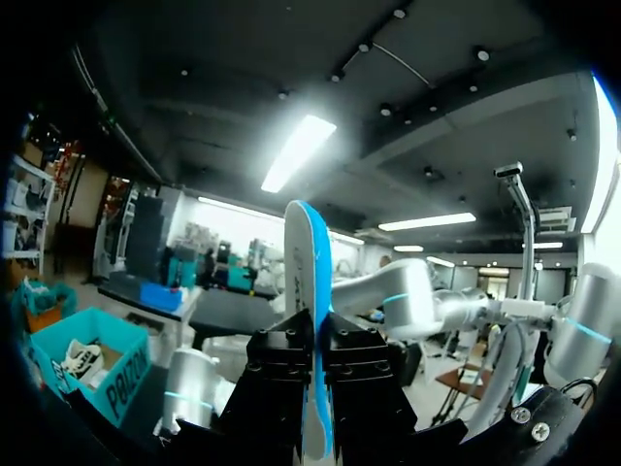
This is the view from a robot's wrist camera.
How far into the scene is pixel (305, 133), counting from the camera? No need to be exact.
1.8 m
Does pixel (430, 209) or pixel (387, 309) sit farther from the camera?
Pixel (430, 209)
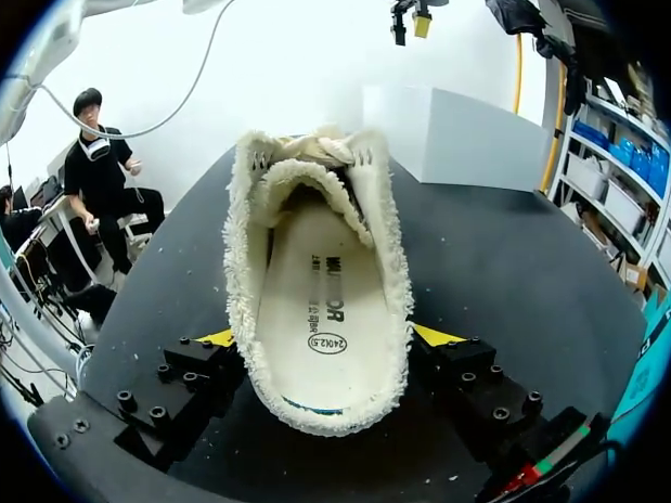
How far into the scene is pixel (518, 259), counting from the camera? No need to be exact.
0.2 m
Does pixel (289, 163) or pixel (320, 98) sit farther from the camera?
Pixel (320, 98)
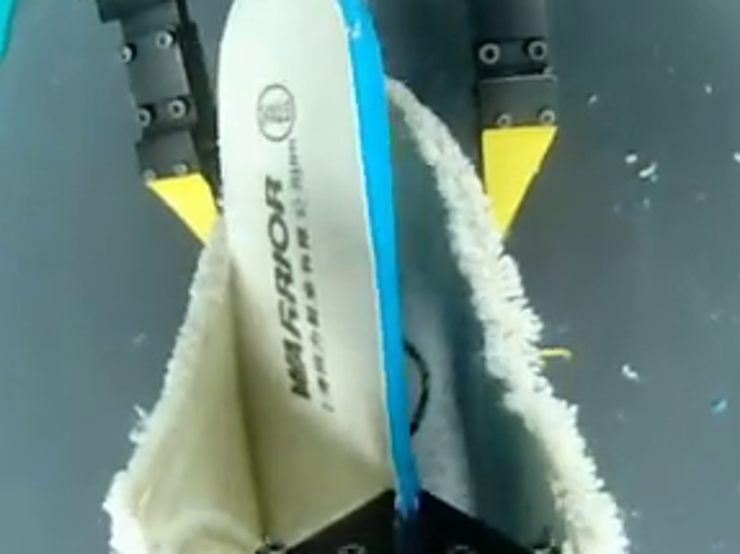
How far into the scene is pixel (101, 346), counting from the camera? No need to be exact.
0.2 m
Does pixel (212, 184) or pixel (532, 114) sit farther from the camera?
Pixel (212, 184)
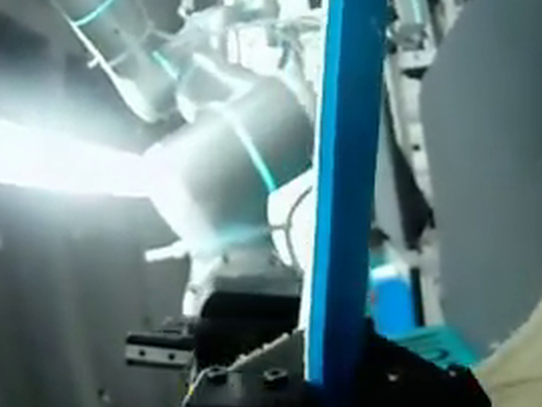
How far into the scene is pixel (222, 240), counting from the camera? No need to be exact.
0.4 m
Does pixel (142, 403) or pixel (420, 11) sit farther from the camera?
Pixel (142, 403)
